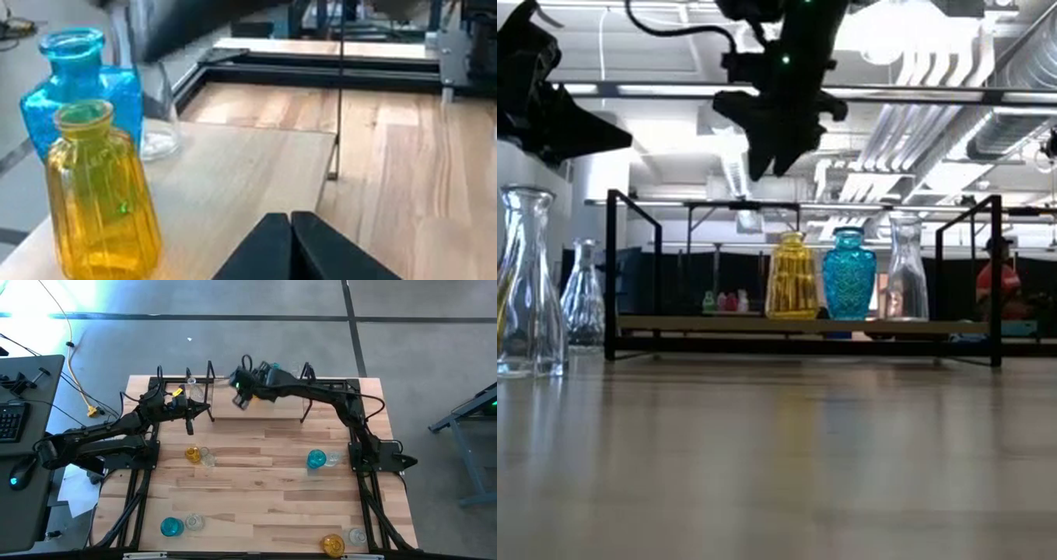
1. What's the range from the camera to the teal vase seen at (x=84, y=86) (inches)?
15.2
2. Relative to the camera, is the surface at (x=233, y=167) nearer than the amber vase seen at (x=103, y=199)?
no
3. What's the camera depth reading for the surface at (x=19, y=76) (inches)?
125.5
4. Range to the surface at (x=10, y=198) (inches)?
81.6
